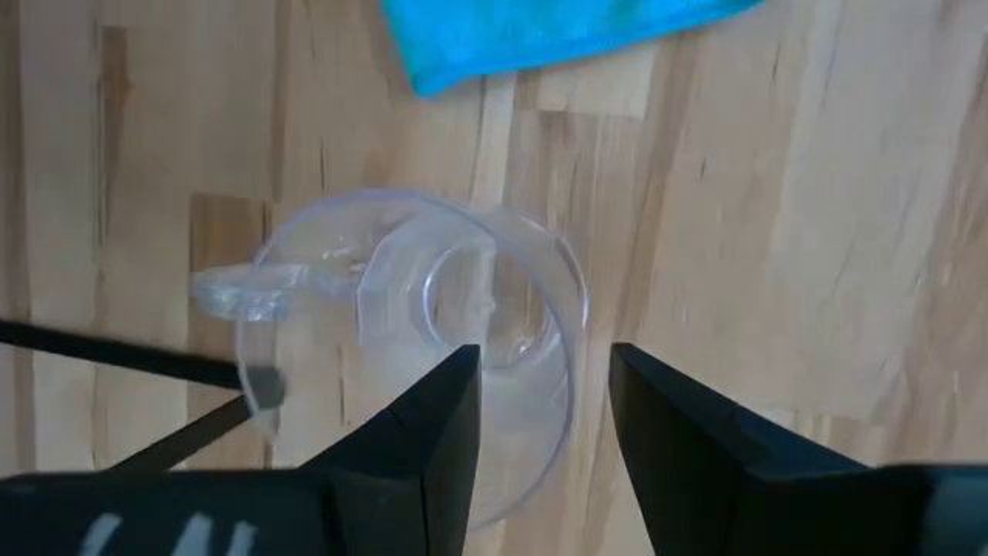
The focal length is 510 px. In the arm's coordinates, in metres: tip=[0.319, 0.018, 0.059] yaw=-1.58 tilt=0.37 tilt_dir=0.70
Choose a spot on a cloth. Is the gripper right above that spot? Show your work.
Cloth: at (465, 39)
Going straight down, the gripper lands at: (583, 317)
Gap right in the image ≈ -0.039 m
Gap up in the image ≈ 0.095 m
Image right, in the arm's axes = (cos(yaw), sin(yaw)) = (cos(-1.58), sin(-1.58)) = (-0.009, -1.000)
Image up, in the arm's axes = (-sin(yaw), cos(yaw)) = (1.000, -0.009)
Move = gap right × image right + gap up × image up = -0.039 × (-0.009, -1.000) + 0.095 × (1.000, -0.009) = (0.095, 0.038) m
Target = tip + move = (0.319, 0.018) + (0.095, 0.038) = (0.414, 0.056) m
Distance to move = √(0.095² + 0.038²) = 0.102 m
Lined up (within 0.02 m)? 0.102 ≥ 0.02, so no
